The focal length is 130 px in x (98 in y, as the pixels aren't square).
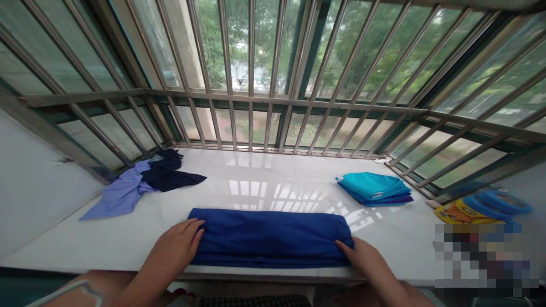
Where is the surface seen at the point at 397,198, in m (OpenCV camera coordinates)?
(0.553, 0.282, 0.569)

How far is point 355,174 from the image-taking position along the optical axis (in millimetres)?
671

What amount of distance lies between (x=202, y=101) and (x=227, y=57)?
0.307 metres

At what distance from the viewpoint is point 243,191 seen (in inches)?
53.43

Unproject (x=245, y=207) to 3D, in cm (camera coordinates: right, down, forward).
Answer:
(-29.8, 94.7, 163.8)

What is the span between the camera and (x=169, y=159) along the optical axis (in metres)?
0.714

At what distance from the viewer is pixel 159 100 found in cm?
70.4

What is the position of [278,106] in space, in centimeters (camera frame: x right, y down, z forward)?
(5.0, -30.7, 71.1)

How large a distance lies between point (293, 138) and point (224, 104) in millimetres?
5114

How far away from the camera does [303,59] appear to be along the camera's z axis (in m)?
0.545

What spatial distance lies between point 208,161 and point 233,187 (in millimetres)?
513

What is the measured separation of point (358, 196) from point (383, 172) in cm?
42.1

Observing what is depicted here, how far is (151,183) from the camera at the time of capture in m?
0.585

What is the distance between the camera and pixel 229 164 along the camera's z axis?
1003 millimetres

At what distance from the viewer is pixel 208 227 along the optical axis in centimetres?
42.2

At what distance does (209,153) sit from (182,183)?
345 mm

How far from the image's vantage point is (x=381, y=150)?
910 mm
